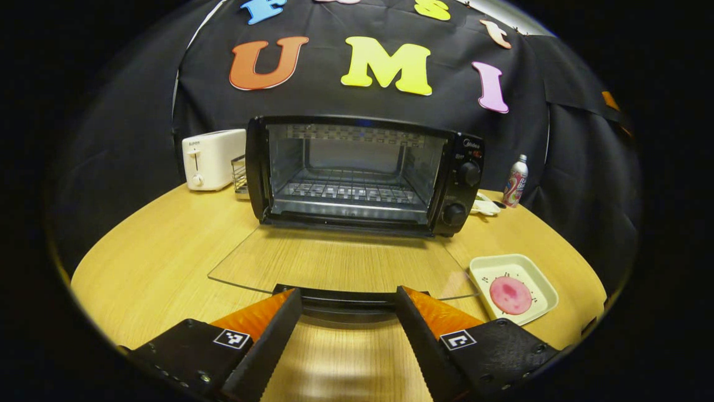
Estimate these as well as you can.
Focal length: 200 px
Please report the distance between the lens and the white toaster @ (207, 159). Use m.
About 0.352 metres from the camera.

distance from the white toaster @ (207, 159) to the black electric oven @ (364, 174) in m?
Roughly 0.378 metres.

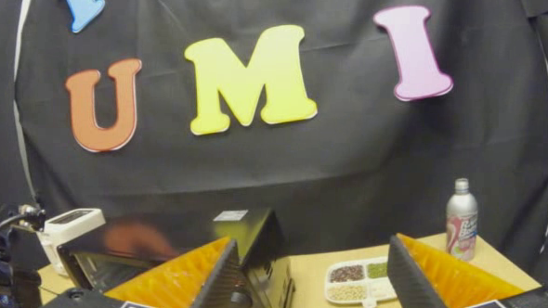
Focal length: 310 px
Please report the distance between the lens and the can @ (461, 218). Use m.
About 0.458 metres from the camera.

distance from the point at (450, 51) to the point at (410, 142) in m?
Roughly 0.316 metres.

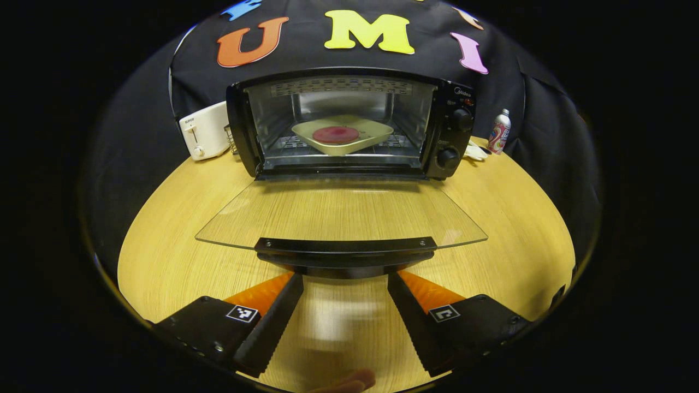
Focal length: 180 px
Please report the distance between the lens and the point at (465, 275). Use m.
About 0.147 metres from the camera.

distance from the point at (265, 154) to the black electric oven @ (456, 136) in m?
Roughly 0.279 metres.

